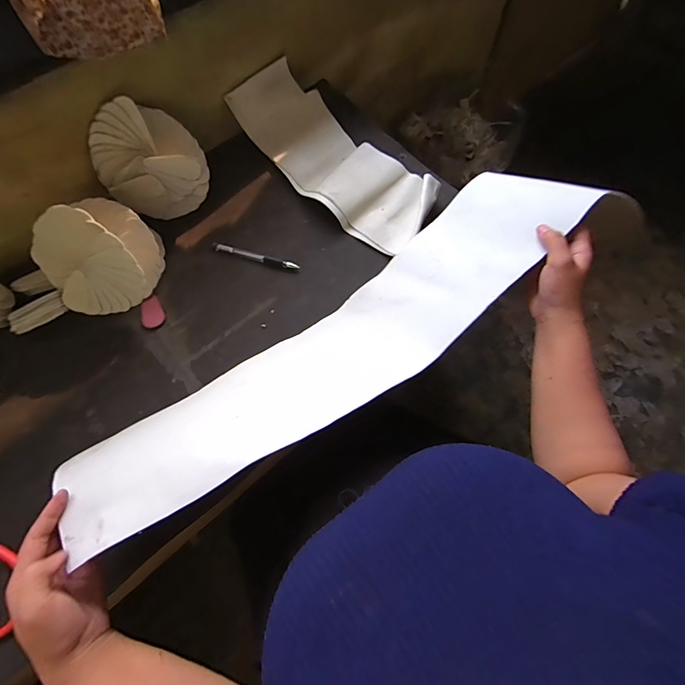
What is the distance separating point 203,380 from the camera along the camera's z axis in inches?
19.19

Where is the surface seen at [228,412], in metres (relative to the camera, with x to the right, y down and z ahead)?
(-0.123, 0.076, 0.410)

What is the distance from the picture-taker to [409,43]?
76.9cm

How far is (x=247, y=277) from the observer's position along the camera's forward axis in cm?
53.8

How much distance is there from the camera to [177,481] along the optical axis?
365 millimetres

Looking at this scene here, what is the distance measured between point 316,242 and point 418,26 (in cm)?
55.2

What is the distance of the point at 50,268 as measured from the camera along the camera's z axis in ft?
1.58

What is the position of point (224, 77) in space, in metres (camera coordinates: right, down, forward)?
(-0.174, -0.390, 0.558)

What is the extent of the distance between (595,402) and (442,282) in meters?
0.21

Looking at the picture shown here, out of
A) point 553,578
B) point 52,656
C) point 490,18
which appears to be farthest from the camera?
point 490,18

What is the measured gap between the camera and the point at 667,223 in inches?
42.28

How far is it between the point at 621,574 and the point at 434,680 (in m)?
0.11

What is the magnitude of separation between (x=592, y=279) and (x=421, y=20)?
0.75m

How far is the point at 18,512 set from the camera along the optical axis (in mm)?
429

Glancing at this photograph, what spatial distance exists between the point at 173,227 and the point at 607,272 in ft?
3.71

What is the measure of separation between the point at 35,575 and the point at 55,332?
305 mm

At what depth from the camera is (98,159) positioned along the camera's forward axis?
50.7 cm

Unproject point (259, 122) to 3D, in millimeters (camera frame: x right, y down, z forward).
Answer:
(-131, -346, 597)

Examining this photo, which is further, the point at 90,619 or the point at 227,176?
the point at 227,176

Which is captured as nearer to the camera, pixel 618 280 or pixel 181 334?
pixel 181 334

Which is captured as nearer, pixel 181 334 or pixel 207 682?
pixel 207 682

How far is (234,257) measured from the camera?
55.0cm

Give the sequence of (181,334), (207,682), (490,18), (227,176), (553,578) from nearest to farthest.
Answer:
1. (553,578)
2. (207,682)
3. (181,334)
4. (227,176)
5. (490,18)
